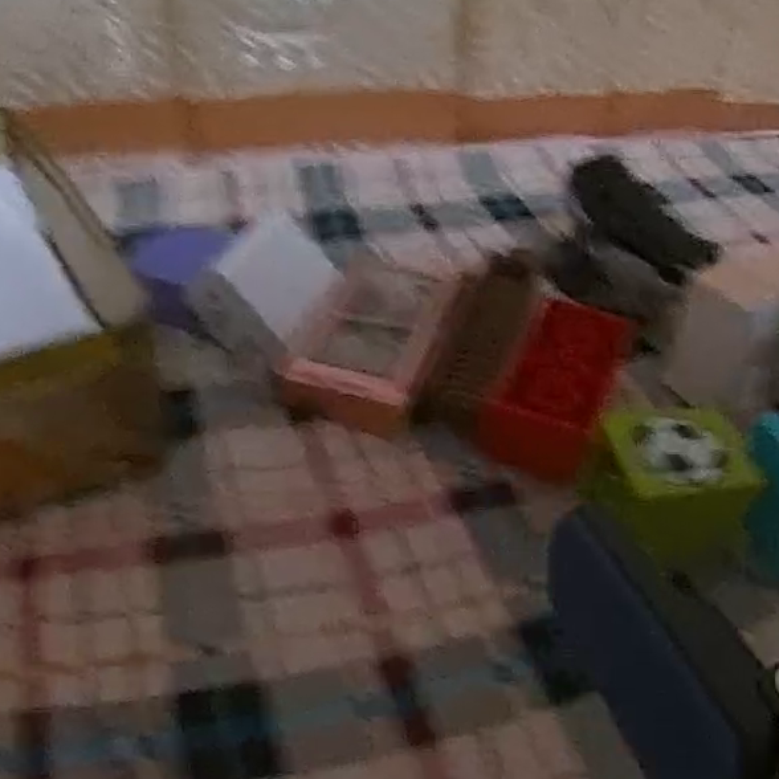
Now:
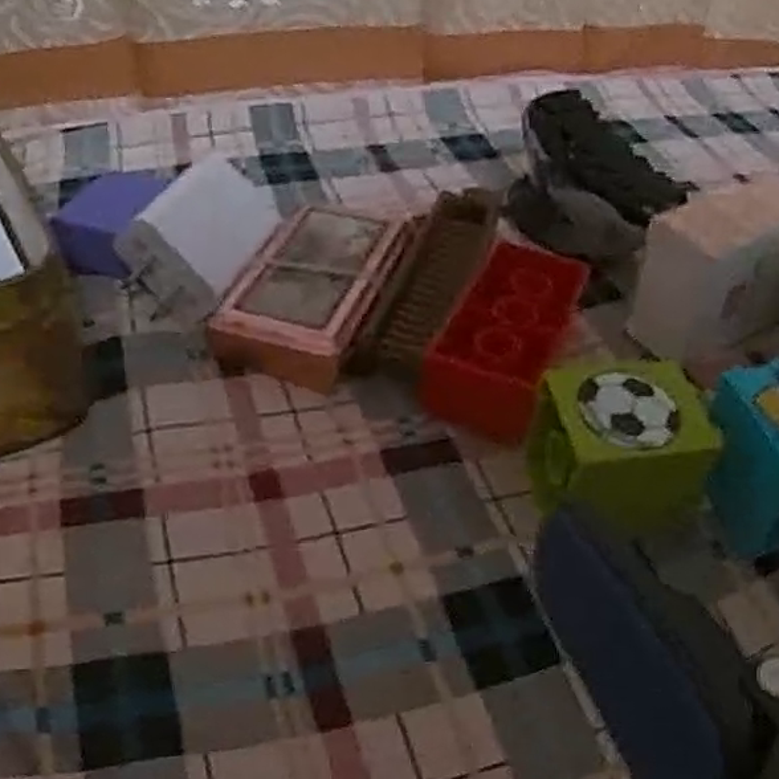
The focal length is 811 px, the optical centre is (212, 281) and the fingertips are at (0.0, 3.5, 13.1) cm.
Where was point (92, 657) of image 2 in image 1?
[191, 687]
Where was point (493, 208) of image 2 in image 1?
[535, 267]
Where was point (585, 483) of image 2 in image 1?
[637, 517]
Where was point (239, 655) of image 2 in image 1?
[328, 681]
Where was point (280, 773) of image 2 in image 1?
out of view
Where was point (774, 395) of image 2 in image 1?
out of view
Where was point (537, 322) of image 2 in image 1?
[586, 372]
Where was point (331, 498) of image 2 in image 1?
[406, 536]
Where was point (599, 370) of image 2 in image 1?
[646, 416]
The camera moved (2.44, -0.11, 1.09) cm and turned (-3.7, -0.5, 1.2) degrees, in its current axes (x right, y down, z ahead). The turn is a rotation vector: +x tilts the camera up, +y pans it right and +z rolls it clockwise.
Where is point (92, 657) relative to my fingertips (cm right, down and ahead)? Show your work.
Same point in image 1: (191, 687)
Lens distortion: too large to triangulate
Depth by eye ≈ 16.2 cm
Right of the camera ≈ -2.6 cm
Down from the camera ≈ 8.2 cm
From the fingertips = (right, down, depth) - fingertips = (-2.6, 8.2, 16.2) - (0.0, 3.5, 13.1) = (-2.6, 4.7, 3.1) cm
Would the fingertips close on that exact spot? no
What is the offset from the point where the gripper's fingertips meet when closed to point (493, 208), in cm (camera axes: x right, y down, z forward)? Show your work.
Same point in image 1: (535, 267)
Lens distortion: too large to triangulate
Depth by eye ≈ 27.8 cm
Right of the camera ≈ 10.1 cm
Down from the camera ≈ -2.6 cm
From the fingertips = (right, down, depth) - fingertips = (10.1, -2.6, 27.8) - (0.0, 3.5, 13.1) = (10.1, -6.1, 14.7) cm
Would the fingertips close on that exact spot? no
